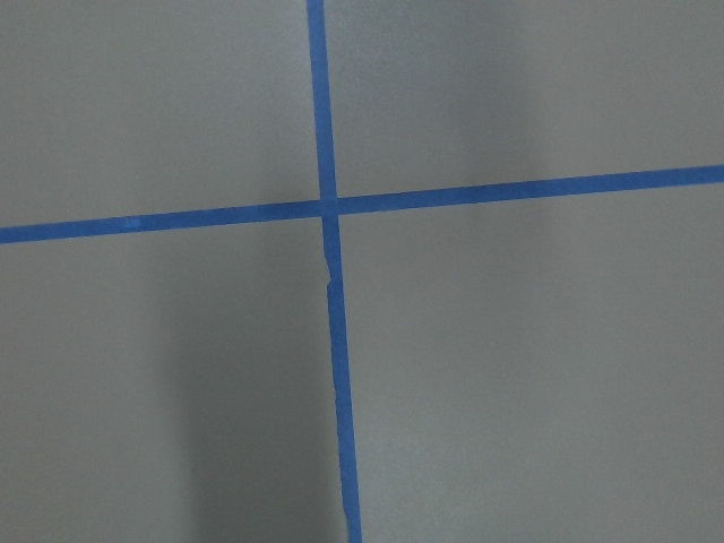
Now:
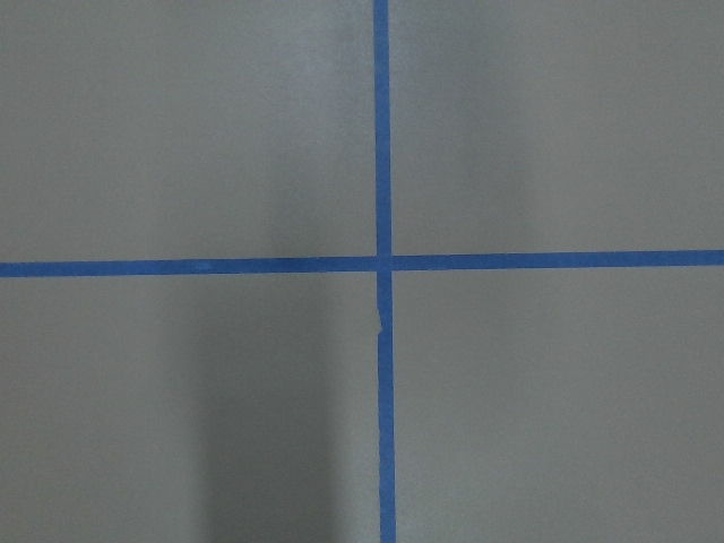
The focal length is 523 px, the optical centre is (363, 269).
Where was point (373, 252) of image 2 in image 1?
[317, 196]
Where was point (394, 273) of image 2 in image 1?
[340, 217]
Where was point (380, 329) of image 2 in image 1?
[329, 280]
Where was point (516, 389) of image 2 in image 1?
[479, 336]
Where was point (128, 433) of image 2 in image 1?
[68, 406]
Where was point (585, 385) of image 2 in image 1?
[555, 327]
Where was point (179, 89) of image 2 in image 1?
[93, 29]
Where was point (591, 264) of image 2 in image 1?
[556, 194]
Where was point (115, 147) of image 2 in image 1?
[29, 98]
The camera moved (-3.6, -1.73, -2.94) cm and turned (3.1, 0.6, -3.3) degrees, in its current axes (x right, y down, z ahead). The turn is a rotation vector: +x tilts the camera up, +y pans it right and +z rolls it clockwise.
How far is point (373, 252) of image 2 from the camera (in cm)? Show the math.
Match in image 1: (317, 196)
Lens distortion: small
Without the rotation = (317, 196) rotated by (-3.1, -0.6, 3.3) degrees = (315, 222)
Parallax in x = 315 - 373 = -58 px
Pixels from centre = 315 - 363 = -48 px
Depth = (focal length * move right - pixels from centre * move ahead) / parallax = (523 * (-3.6) - (-48) * (-2.94)) / (-58) = (-1882.8 - 141.12) / (-58) = -2023.92 / (-58) = 34.9 cm
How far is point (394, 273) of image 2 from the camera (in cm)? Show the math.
Match in image 1: (340, 217)
Lens distortion: small
Without the rotation = (340, 217) rotated by (-3.1, -0.6, 3.3) degrees = (337, 244)
Parallax in x = 337 - 394 = -57 px
Pixels from centre = 337 - 363 = -26 px
Depth = (focal length * move right - pixels from centre * move ahead) / parallax = (523 * (-3.6) - (-26) * (-2.94)) / (-57) = (-1882.8 - 76.44) / (-57) = -1959.24 / (-57) = 34.4 cm
